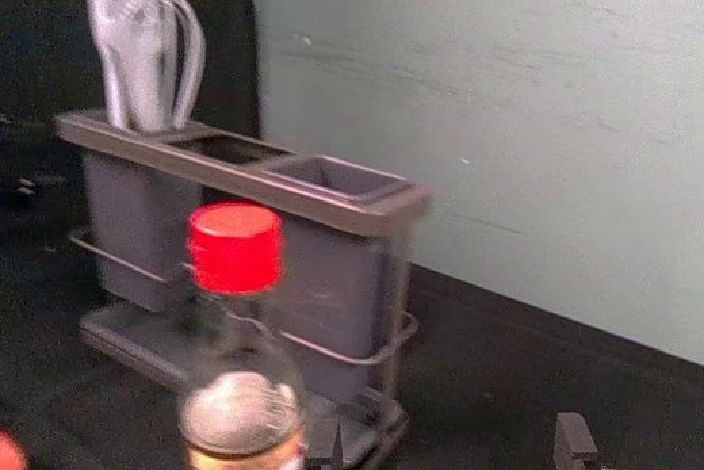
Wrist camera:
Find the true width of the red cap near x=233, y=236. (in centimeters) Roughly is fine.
Roughly 3 centimeters
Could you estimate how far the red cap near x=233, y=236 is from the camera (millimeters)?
Roughly 172 millimeters
